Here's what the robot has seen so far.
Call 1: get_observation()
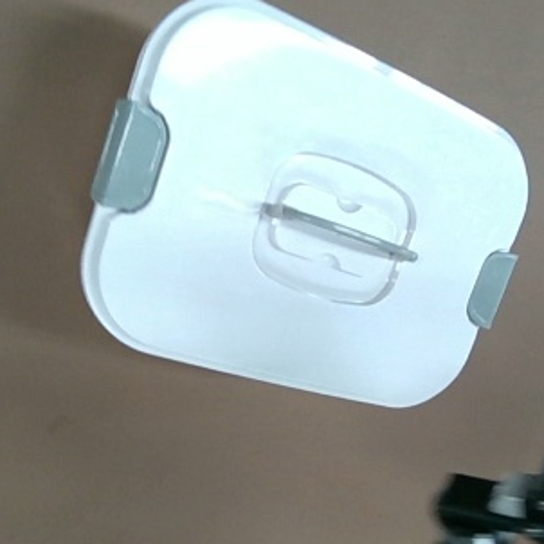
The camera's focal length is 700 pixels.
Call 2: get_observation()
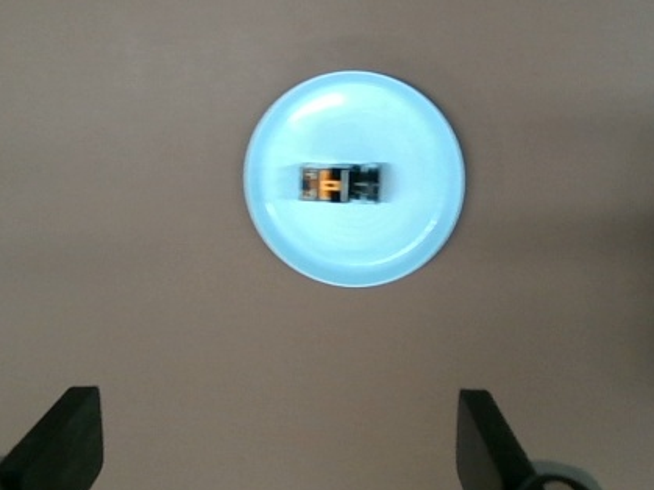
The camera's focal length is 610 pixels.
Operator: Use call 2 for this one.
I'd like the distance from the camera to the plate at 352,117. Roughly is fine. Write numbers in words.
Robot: fifty-two centimetres
